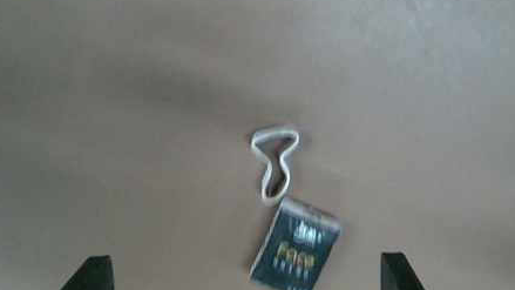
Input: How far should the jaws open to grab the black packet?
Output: I'd put it at 5.4 cm.
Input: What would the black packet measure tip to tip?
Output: It's 7.8 cm long.
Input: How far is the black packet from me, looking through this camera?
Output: Depth: 37.6 cm.
